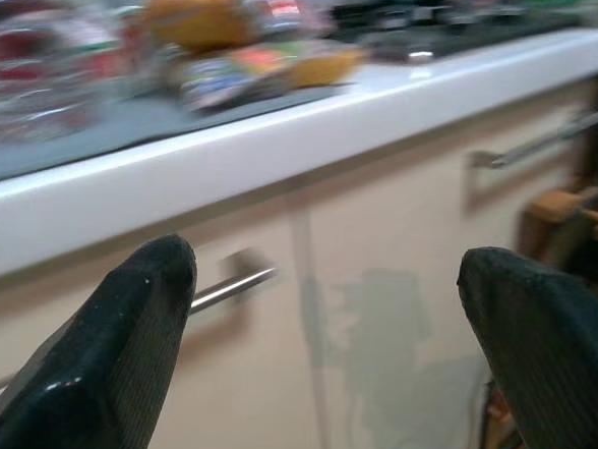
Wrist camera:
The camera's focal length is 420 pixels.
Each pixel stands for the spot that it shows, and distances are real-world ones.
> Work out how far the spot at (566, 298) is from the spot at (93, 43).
Taking depth into account, the spot at (566, 298) and the spot at (93, 43) are 0.243 m apart.
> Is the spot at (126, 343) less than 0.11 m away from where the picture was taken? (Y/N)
Y
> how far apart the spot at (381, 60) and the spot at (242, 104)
The Euclidean distance from the spot at (381, 60) to the spot at (242, 104) measures 0.164 m.
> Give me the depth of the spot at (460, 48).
The depth at the spot at (460, 48) is 0.371 m.
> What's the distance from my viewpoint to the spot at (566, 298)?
The distance between the lens and the spot at (566, 298) is 0.069 m.
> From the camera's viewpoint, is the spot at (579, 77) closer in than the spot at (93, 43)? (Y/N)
N
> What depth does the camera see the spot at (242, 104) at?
The camera is separated from the spot at (242, 104) by 0.249 m.
